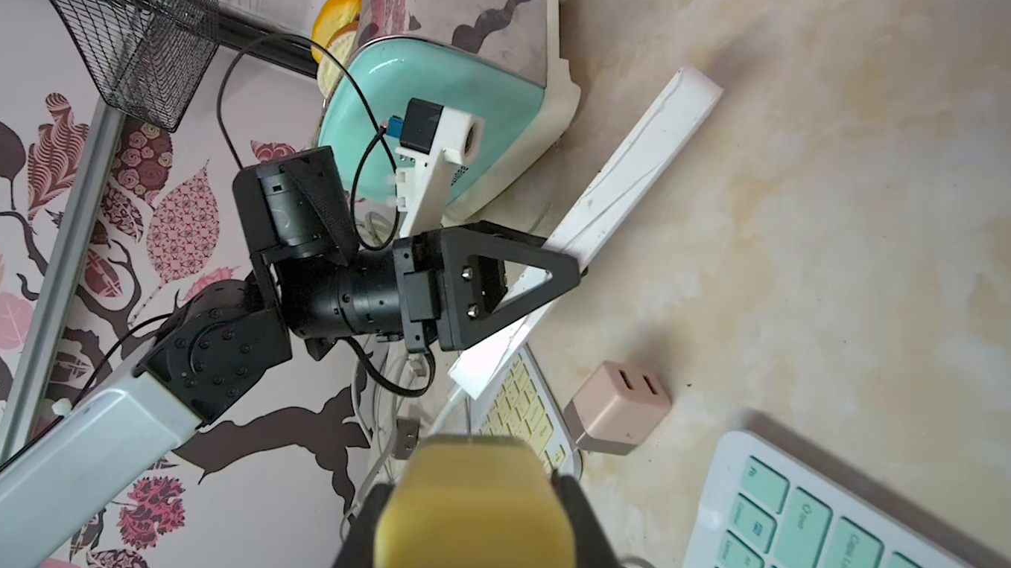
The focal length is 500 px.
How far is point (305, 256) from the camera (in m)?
0.334
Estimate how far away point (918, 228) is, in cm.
19.9
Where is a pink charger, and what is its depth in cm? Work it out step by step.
Pixel: (617, 407)
Edges: (582, 449), (648, 370)
Size in pixels = sqrt((648 - 582)^2 + (449 - 370)^2) = 103 px
Physical size: about 5.7 cm
Distance = focal length * physical size / size in pixels = 500 * 5.7 / 103 = 27.7 cm
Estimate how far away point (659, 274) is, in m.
0.314
